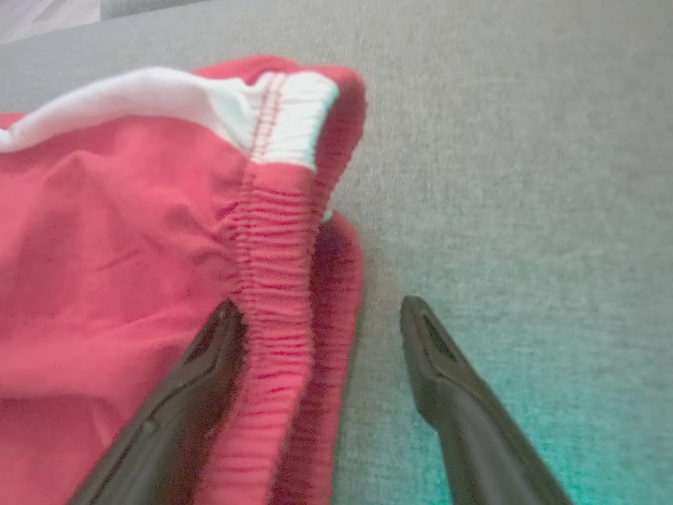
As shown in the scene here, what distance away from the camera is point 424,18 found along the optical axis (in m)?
0.202

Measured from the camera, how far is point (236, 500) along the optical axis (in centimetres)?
7.6

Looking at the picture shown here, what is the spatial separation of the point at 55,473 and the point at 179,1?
1.649 ft

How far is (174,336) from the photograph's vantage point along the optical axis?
100 mm

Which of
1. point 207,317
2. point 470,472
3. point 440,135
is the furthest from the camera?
point 440,135

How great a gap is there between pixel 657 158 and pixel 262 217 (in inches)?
4.97

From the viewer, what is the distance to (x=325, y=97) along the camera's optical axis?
8.9 cm

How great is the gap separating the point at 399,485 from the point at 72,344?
0.094 meters

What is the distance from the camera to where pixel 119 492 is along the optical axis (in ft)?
0.180

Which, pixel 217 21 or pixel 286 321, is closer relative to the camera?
pixel 286 321

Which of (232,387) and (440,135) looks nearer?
(232,387)

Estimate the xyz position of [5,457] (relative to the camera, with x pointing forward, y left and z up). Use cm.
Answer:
(9.7, 9.2, -5.7)

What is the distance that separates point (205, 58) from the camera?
8.40 inches

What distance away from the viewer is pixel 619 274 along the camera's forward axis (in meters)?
0.107

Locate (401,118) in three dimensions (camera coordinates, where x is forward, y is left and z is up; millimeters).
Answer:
(155, -25, 51)

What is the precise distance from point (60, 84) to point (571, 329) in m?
0.290

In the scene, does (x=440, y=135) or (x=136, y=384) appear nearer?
(x=136, y=384)

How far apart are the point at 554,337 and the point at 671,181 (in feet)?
0.218

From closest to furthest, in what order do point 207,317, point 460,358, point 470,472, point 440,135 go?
point 470,472
point 460,358
point 207,317
point 440,135

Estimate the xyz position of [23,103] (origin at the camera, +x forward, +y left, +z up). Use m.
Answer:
(0.227, 0.188, 0.090)

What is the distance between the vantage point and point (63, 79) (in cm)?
23.7

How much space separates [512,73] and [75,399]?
0.189 m

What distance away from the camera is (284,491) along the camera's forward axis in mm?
85
